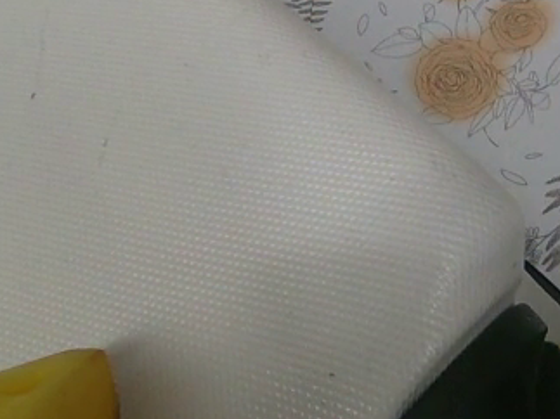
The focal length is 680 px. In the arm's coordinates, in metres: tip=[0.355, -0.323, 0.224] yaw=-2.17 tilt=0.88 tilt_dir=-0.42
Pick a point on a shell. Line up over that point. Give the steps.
Shell: pixel (103, 116)
Where the gripper would land: (327, 381)
Gap right in the image ≈ -0.035 m
Gap up in the image ≈ 0.040 m
Image right, in the arm's axes = (cos(yaw), sin(yaw)) = (cos(-2.17), sin(-2.17)) = (-0.564, -0.826)
Image up, in the arm's axes = (-sin(yaw), cos(yaw)) = (0.826, -0.564)
Move = gap right × image right + gap up × image up = -0.035 × (-0.564, -0.826) + 0.040 × (0.826, -0.564) = (0.053, 0.006) m
Goal = tip + move = (0.355, -0.323) + (0.053, 0.006) = (0.408, -0.317) m
Length of the move = √(0.053² + 0.006²) = 0.053 m
Lined up to begin with (within 0.02 m)? 0.053 ≥ 0.02, so no
